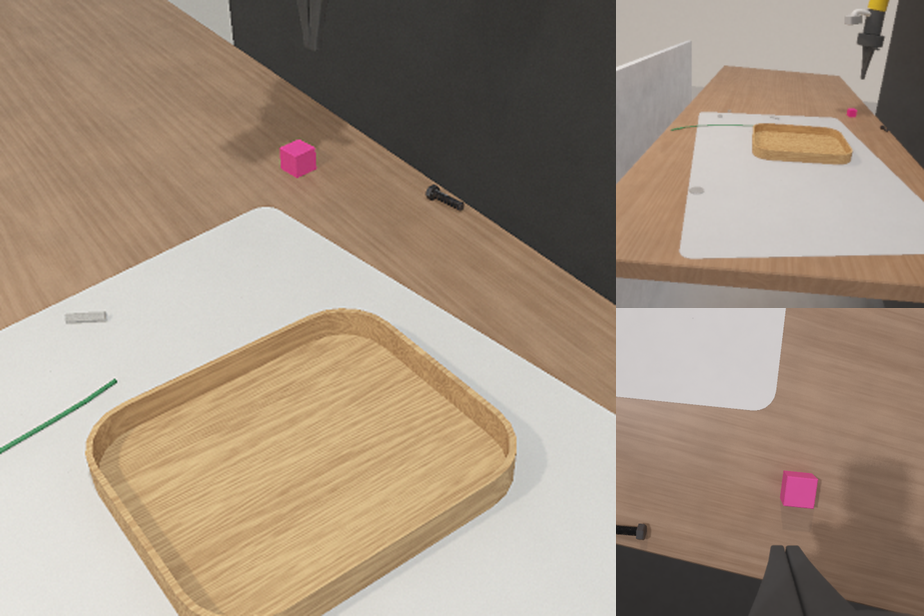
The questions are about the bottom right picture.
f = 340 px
How much lateral travel brings the tool tip in line with the bolt at (625, 530)?
a. right: 12 centimetres
b. left: 12 centimetres
b
How much lateral travel brings the tool tip in line with the cube at (798, 490)?
a. right: 2 centimetres
b. left: 2 centimetres
a
